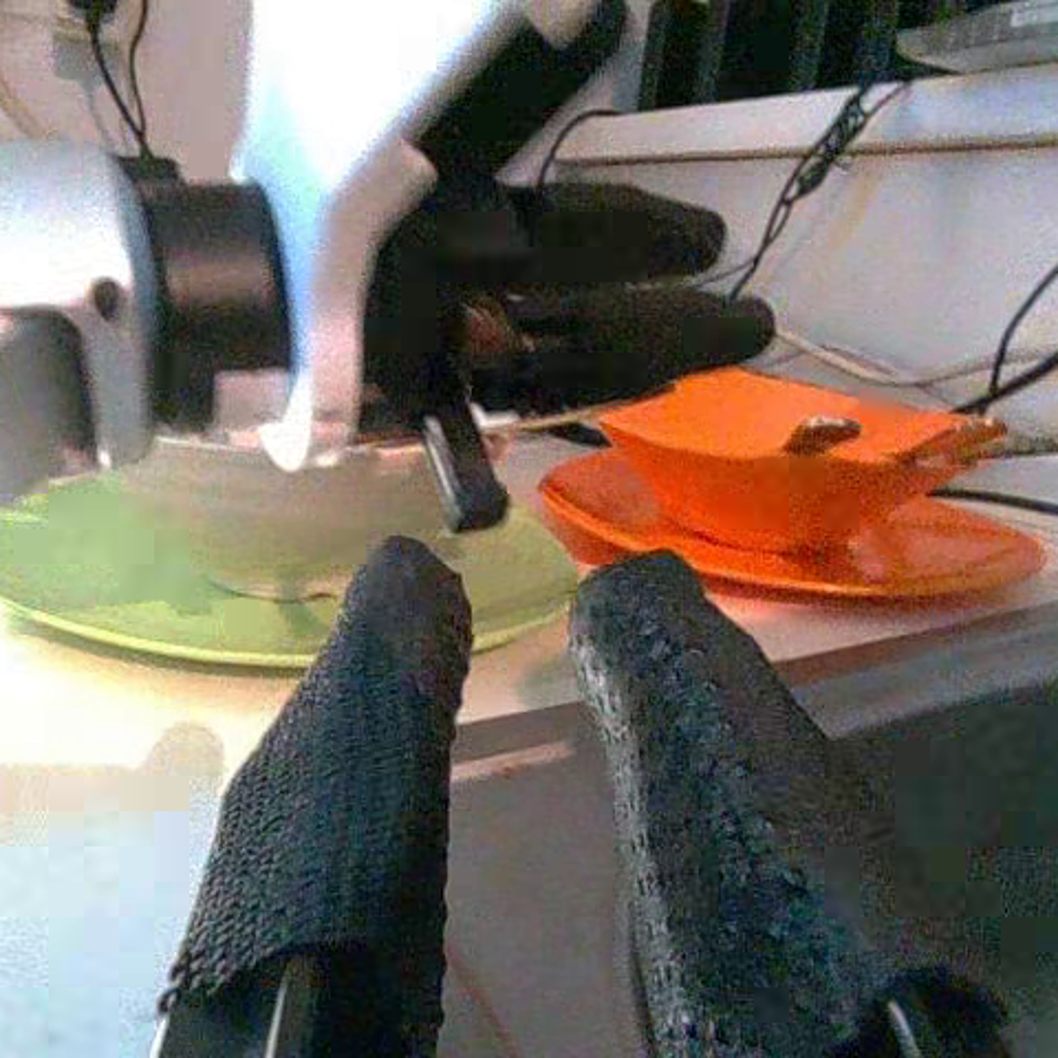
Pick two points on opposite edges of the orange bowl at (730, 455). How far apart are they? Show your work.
Real span ≈ 13.3 cm
Opposite edges: (603, 429), (918, 495)
Apparent span = √((918 - 603)² + (495 - 429)²) = 322 px
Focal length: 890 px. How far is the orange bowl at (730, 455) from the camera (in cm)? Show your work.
Distance = focal length · real span / apparent span = 890 · 13.3 / 322 = 36.8 cm
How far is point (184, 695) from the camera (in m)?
0.271
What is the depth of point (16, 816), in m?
0.222
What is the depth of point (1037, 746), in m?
0.319
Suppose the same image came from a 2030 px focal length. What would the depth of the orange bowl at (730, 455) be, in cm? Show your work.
Distance = focal length · real span / apparent span = 2030 · 13.3 / 322 = 83.8 cm
